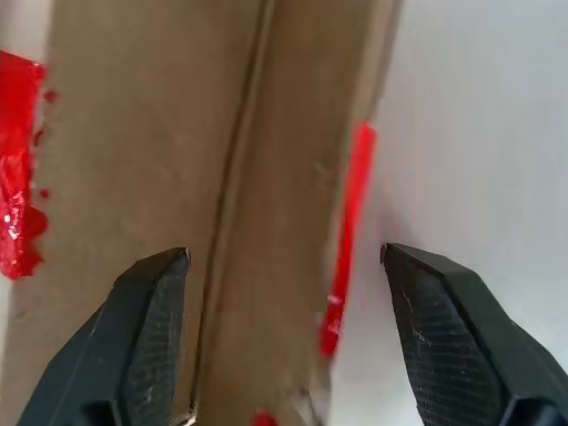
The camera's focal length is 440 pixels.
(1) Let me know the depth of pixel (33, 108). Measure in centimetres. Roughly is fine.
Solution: Roughly 8 cm.
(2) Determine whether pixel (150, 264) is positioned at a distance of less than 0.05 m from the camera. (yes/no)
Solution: No.
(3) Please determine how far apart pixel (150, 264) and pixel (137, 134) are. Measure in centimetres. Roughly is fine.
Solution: Around 3 cm.
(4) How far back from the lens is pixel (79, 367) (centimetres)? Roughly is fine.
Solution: Maybe 6 cm.
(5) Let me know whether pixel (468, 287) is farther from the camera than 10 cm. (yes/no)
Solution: No.
